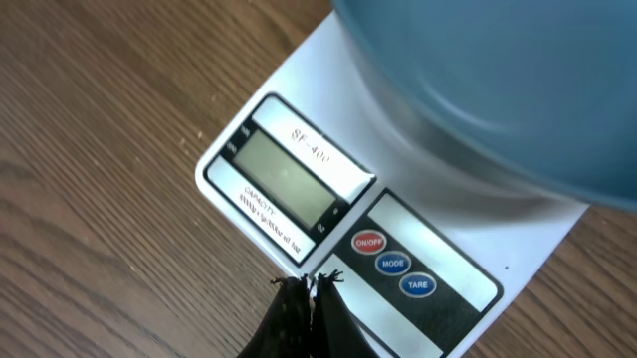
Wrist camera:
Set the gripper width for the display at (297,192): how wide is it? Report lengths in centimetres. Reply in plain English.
The width across the display at (297,192) works out to 2 centimetres.

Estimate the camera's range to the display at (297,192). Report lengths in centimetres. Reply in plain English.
Along the camera's viewing axis, the display at (297,192) is 15 centimetres out.

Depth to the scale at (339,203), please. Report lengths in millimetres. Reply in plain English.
The scale at (339,203) lies at roughly 151 millimetres from the camera.

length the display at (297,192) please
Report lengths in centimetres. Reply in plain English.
From one end to the other, the display at (297,192) is roughly 5 centimetres.

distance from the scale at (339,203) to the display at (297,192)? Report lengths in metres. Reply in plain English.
The segment joining the scale at (339,203) and the display at (297,192) has a length of 0.02 metres.

